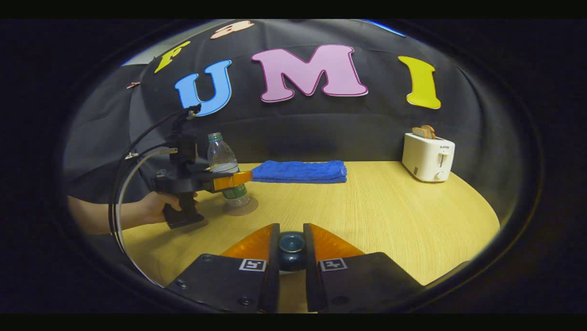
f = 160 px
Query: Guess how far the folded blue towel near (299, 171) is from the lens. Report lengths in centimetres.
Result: 54.6 centimetres.
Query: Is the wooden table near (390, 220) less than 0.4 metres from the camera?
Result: Yes.
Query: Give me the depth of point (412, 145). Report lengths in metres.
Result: 0.437 metres.
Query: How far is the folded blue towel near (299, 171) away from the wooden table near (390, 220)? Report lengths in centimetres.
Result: 35.5 centimetres.
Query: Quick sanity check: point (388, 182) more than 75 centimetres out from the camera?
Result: No.
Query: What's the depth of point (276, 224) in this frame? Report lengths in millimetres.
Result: 137 millimetres.
